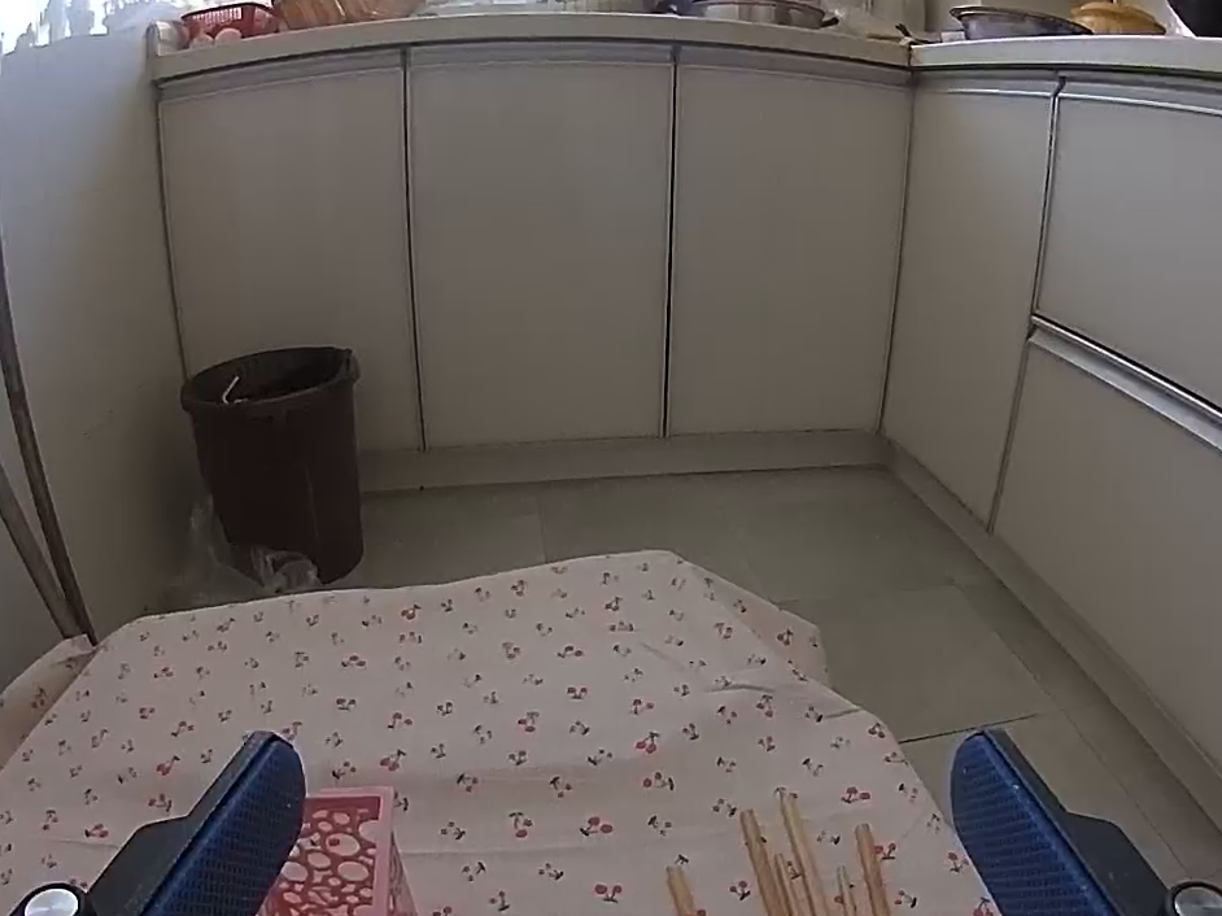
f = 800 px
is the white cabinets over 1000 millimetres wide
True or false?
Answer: false
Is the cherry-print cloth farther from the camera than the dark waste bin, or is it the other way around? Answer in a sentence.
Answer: The dark waste bin is further.
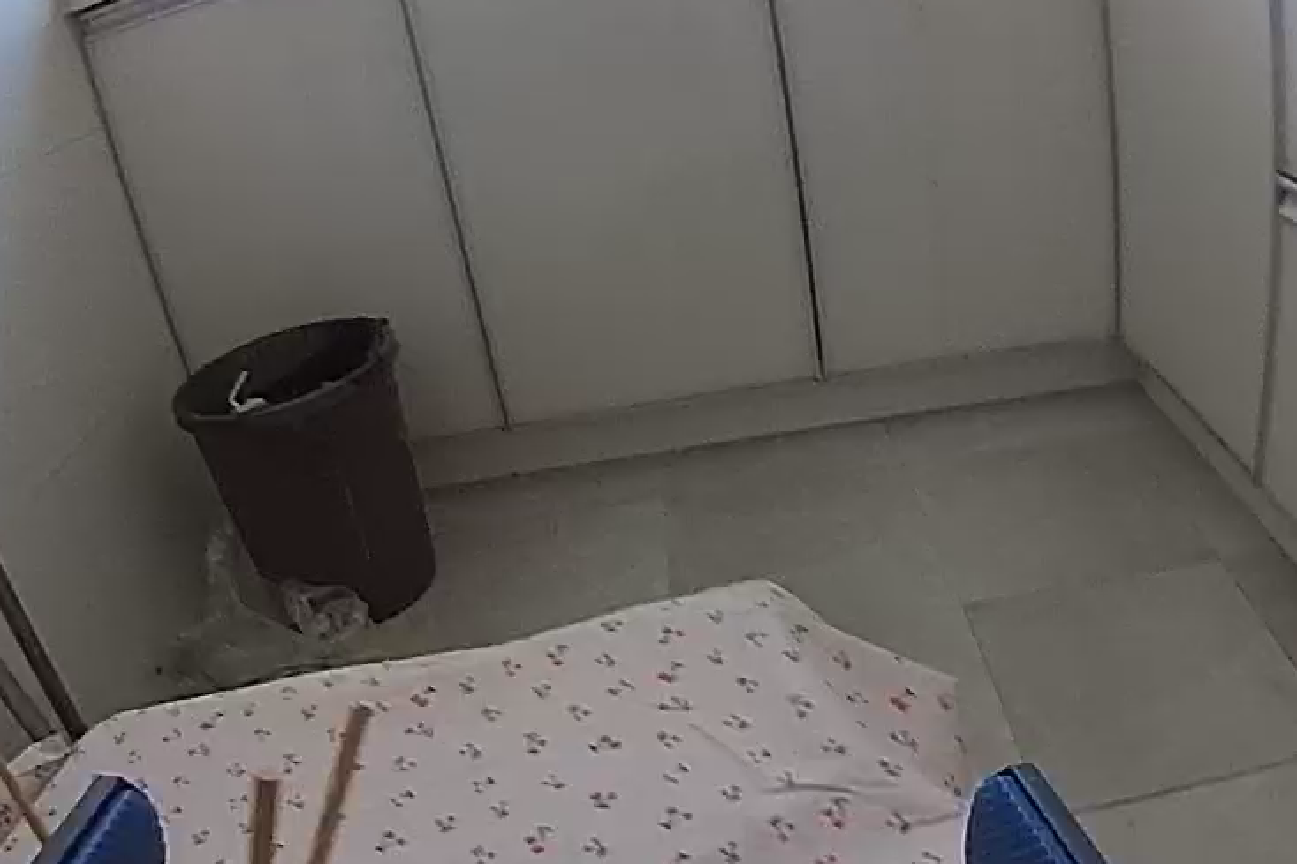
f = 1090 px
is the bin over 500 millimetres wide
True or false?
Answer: false
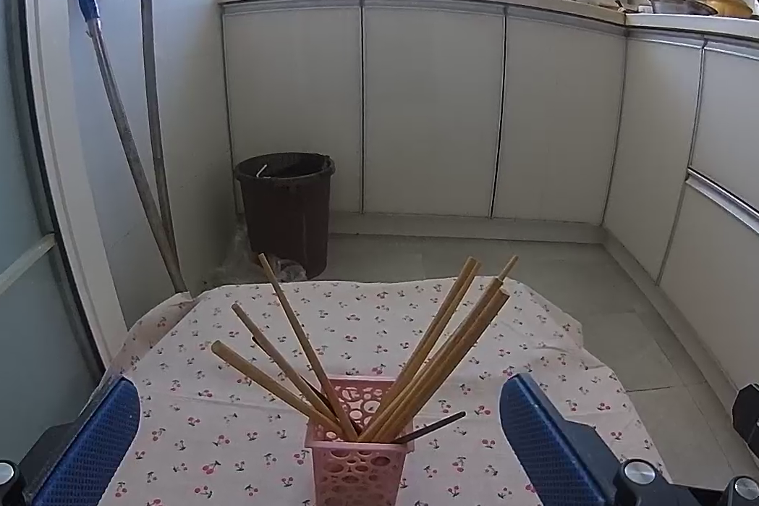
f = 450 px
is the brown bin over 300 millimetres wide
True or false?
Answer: false
